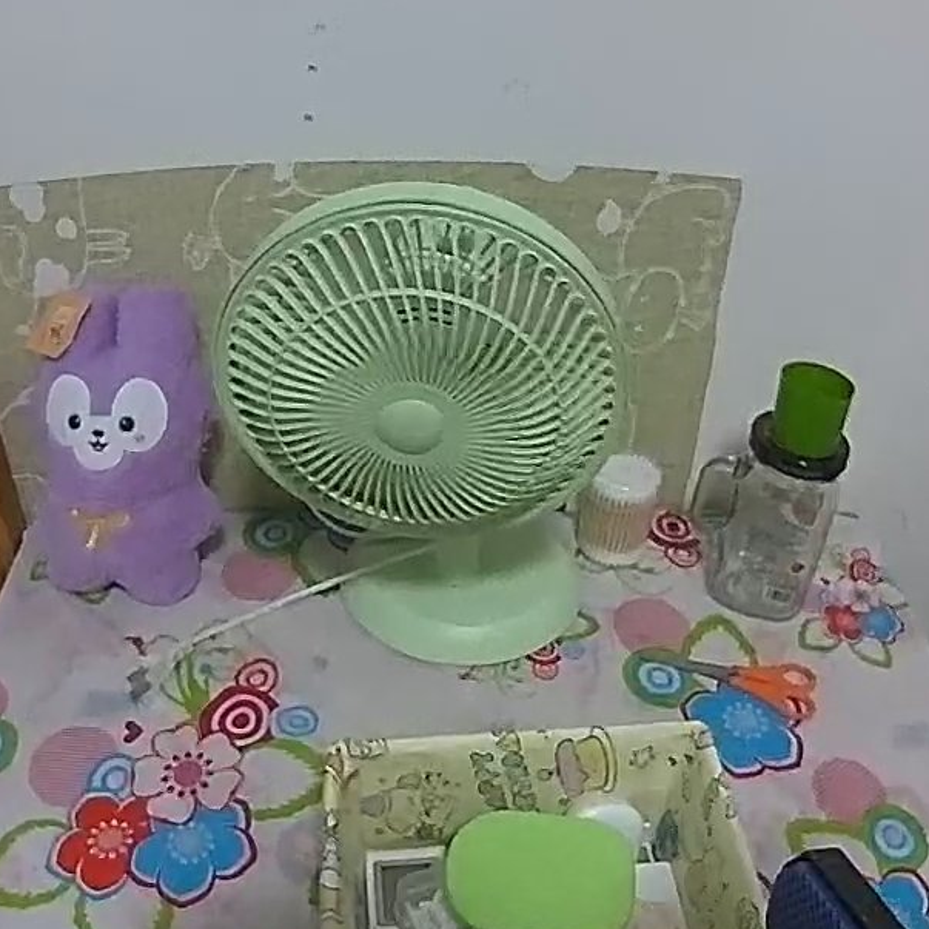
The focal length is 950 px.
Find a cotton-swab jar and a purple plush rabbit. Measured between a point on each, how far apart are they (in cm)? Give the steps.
Cotton-swab jar: pixel (621, 512), depth ≈ 67.8 cm
Purple plush rabbit: pixel (120, 466), depth ≈ 62.8 cm
Gap across the image ≈ 35.5 cm
Depth gap = 67.8 - 62.8 = 5.0 cm
Total distance = sqrt(gap across the image^2 + depth gap^2) = sqrt(35.5^2 + 5.0^2) = 35.9 cm
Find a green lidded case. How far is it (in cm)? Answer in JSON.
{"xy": [539, 874], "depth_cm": 43.3}
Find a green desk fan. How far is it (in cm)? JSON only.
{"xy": [429, 419], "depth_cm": 46.6}
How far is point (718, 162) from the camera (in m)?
0.59
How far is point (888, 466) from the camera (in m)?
0.75
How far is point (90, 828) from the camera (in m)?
0.54
